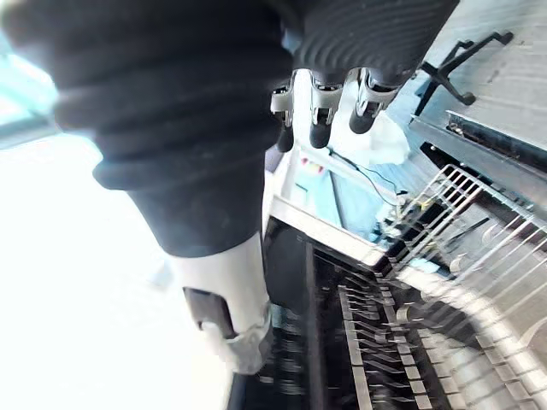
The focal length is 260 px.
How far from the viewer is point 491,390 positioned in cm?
27.0

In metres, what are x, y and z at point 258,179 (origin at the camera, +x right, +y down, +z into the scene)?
(-0.002, -0.008, 0.058)

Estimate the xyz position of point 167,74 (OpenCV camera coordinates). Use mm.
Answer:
(-16, -22, 40)

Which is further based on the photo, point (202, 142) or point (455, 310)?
point (455, 310)

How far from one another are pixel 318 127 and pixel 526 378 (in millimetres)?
325

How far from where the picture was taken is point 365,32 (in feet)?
0.201

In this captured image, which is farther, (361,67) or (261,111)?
(361,67)

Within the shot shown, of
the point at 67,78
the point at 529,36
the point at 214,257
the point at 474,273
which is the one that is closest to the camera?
the point at 67,78

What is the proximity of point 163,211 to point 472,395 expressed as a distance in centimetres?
38.7

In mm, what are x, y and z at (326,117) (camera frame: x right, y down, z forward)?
(38, -62, 164)

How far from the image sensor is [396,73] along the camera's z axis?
0.080 metres

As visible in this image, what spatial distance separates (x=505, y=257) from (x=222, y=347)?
0.305 m

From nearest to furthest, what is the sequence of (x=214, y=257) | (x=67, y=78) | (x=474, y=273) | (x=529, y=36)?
(x=67, y=78)
(x=214, y=257)
(x=474, y=273)
(x=529, y=36)

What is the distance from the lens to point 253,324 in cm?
7.4

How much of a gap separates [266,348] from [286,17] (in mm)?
87

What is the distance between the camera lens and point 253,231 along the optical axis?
0.065 metres

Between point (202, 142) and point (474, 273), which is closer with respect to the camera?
point (202, 142)

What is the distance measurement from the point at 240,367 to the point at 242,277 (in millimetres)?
35

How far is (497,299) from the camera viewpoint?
11.23 inches

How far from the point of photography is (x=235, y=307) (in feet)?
0.230

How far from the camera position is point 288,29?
53 millimetres

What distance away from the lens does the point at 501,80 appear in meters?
1.139
